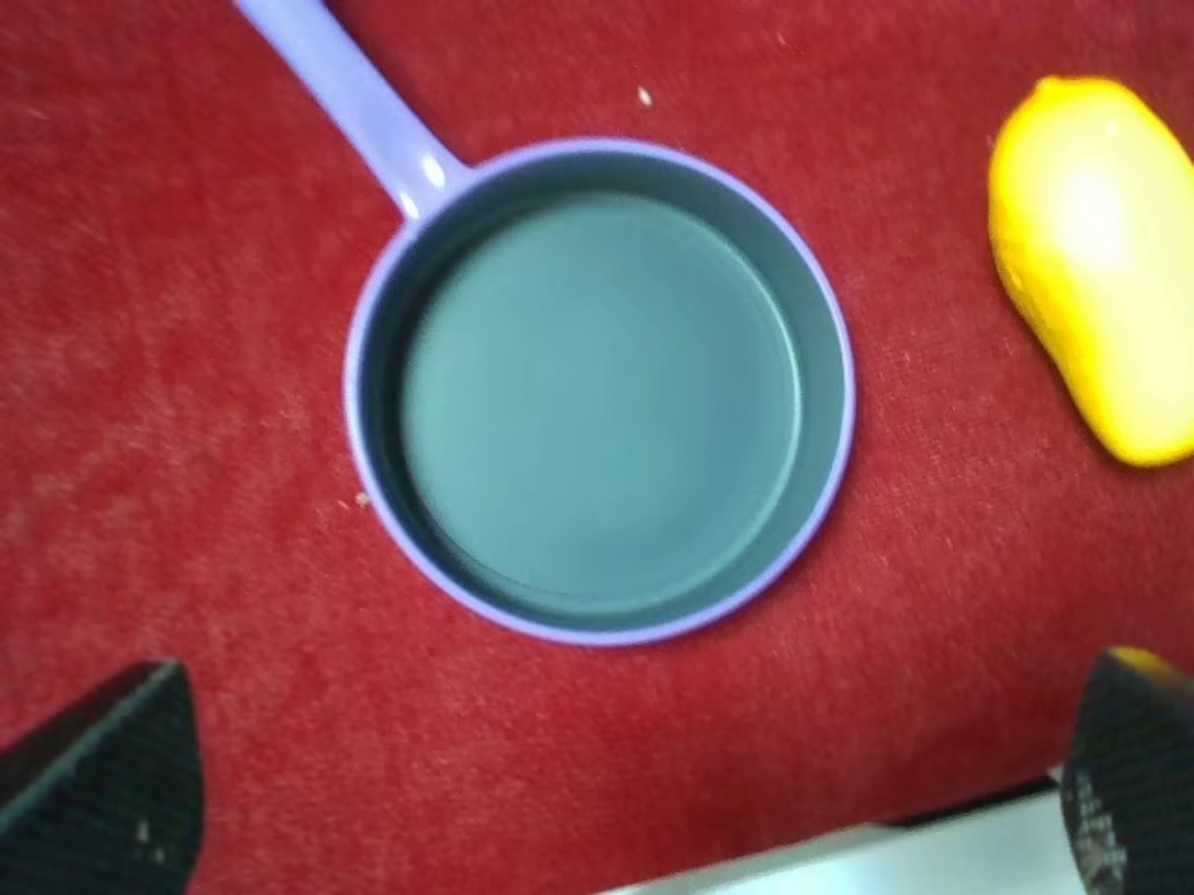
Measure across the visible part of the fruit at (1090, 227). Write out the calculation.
Actual size ≈ 10.6 cm
Edges: (1090, 79), (1090, 427)
Size in the image = 427 - 79 = 348 px
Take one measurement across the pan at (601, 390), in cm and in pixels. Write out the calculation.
Actual size ≈ 13.3 cm
Edges: (348, 345), (795, 233)
Size in the image = √((795 - 348)² + (345 - 233)²) = 461 px
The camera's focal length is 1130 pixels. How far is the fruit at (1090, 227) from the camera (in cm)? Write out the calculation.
Depth = focal length · actual size / size in the image = 1130 · 10.6 / 348 = 34.4 cm
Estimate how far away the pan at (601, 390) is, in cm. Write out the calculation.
Depth = focal length · actual size / size in the image = 1130 · 13.3 / 461 = 32.6 cm
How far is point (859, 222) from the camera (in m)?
0.375
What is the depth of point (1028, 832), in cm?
37.0
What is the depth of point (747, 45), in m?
0.373
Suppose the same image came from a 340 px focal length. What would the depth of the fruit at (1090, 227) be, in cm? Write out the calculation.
Depth = focal length · actual size / size in the image = 340 · 10.6 / 348 = 10.4 cm
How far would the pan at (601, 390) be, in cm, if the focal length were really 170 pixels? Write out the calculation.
Depth = focal length · actual size / size in the image = 170 · 13.3 / 461 = 4.9 cm
